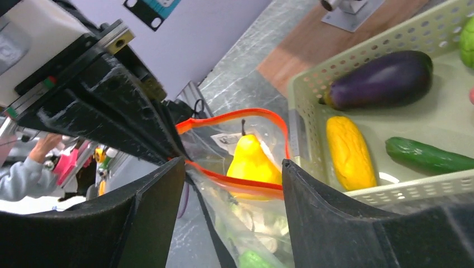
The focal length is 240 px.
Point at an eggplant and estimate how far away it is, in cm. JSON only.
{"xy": [380, 81], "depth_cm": 31.4}
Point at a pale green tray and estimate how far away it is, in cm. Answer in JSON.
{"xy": [313, 95], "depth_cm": 41.0}
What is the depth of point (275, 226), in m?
0.306
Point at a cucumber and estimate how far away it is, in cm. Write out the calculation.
Pixel: (427, 157)
Endpoints: (424, 173), (432, 145)
Size in the image = sqrt((432 - 424)**2 + (173 - 145)**2) = 29 px
Real size ~ 3.3 cm
Depth = focal length * real size / size in the image = 240 * 3.3 / 29 = 27.3 cm
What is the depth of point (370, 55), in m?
0.346
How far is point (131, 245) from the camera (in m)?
0.079
